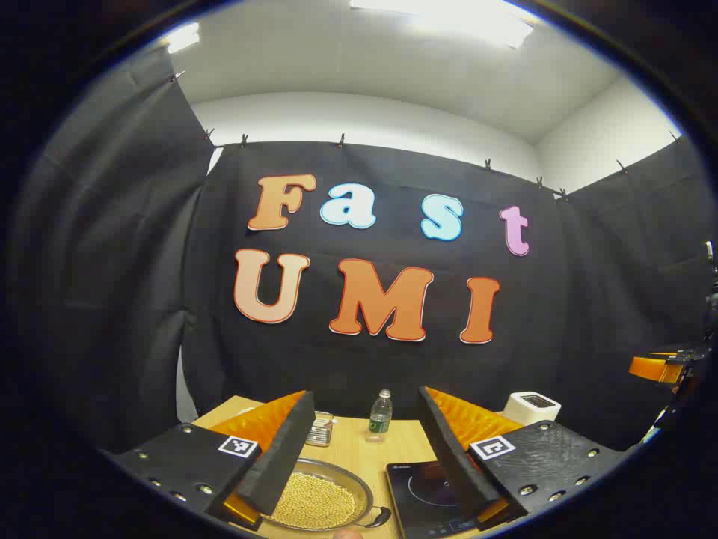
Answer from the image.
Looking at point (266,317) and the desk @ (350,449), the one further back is point (266,317).
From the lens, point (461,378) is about 814 mm away.
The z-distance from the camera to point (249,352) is 852 mm.
